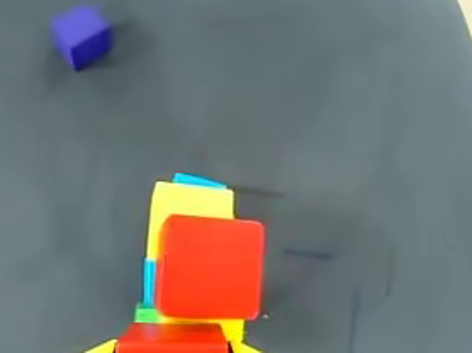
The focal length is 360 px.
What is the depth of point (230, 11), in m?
0.257
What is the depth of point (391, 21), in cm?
28.7
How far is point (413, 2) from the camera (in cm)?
30.3
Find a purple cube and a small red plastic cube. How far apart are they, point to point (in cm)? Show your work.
Purple cube: at (82, 31), depth ≈ 20.3 cm
Small red plastic cube: at (211, 257), depth ≈ 10.2 cm
Difference across the image ≈ 15.0 cm
Depth difference = 20.3 - 10.2 = 10.1 cm
Distance = √(difference across the image² + depth difference²) = √(15.0² + 10.1²) = 18.1 cm
